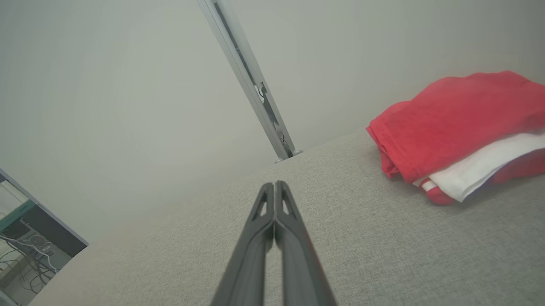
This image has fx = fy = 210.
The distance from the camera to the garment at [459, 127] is 22.0 centimetres.
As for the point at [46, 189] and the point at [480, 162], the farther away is the point at [46, 189].
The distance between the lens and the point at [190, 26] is 60.2 centimetres.
